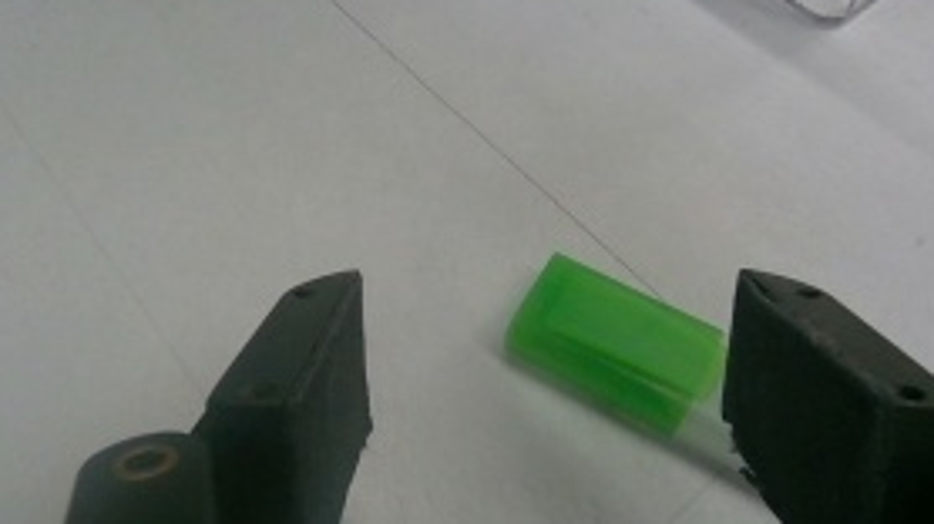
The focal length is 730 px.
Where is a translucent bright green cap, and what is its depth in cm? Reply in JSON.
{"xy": [606, 337], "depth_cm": 14.7}
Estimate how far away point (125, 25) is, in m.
0.211
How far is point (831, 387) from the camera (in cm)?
7.6
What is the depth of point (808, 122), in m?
0.195
